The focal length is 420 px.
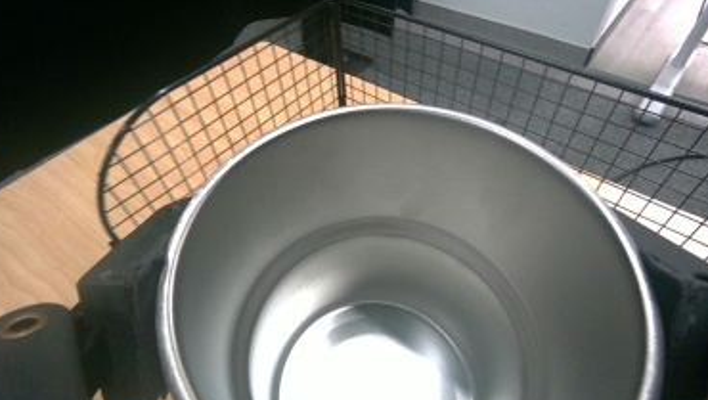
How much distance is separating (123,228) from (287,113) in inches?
8.03

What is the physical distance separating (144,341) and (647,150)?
1.494 m

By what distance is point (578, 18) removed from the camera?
4.854 feet

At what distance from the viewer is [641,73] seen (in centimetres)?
148.7

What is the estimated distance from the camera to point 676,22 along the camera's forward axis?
170.1 cm

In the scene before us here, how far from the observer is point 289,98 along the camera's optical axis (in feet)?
1.577

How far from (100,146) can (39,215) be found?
97 millimetres

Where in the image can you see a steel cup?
(410,280)

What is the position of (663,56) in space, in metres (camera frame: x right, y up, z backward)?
(1.149, 0.535, -1.549)

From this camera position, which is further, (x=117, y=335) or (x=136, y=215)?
(x=136, y=215)

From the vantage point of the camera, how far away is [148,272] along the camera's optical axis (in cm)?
6.7

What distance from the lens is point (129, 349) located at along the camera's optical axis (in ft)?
0.213

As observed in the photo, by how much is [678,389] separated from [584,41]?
1.747 meters

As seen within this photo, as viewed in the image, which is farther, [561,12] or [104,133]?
[561,12]

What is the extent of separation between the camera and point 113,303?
63 millimetres

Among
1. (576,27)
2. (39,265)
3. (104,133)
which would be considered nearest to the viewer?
(39,265)

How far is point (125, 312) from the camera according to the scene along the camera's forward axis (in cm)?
6.3

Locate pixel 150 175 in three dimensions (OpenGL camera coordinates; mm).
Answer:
(-204, 25, -411)
